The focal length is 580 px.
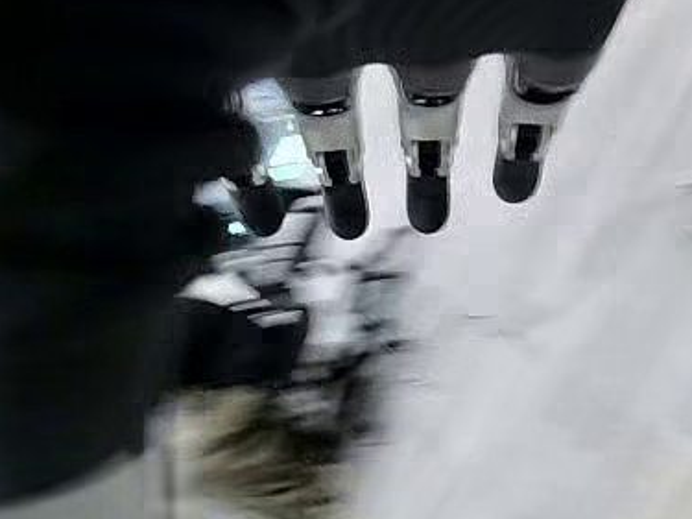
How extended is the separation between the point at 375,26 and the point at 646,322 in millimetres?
1094

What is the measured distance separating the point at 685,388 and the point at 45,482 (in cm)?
103.8

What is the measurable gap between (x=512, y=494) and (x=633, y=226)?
566 millimetres

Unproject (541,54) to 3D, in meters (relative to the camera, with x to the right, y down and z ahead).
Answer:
(0.026, -0.027, 0.075)

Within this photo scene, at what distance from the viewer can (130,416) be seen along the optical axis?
0.080 m

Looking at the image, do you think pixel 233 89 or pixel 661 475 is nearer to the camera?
pixel 233 89

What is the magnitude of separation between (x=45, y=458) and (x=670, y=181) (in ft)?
3.982

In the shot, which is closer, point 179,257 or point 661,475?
point 179,257

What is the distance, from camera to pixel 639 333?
3.302 ft

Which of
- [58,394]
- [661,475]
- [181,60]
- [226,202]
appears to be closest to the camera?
[181,60]

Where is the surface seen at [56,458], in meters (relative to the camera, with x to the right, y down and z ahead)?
(-0.036, 0.025, 0.077)

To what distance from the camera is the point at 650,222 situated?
1.074m

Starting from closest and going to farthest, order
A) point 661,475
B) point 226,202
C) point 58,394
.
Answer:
1. point 58,394
2. point 226,202
3. point 661,475

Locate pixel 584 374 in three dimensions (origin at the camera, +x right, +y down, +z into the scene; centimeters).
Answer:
(44.5, 21.5, 104.4)

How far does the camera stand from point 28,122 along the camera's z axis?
0.050 meters

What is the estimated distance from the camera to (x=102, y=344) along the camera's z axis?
0.232 ft

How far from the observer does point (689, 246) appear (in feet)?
3.308

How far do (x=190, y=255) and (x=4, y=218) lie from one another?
18 mm

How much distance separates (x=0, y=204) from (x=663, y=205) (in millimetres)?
1208

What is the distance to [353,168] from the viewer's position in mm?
152

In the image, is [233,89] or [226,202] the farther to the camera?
[226,202]

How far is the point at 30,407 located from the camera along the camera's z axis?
0.071 meters

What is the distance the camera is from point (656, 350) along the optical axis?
973mm
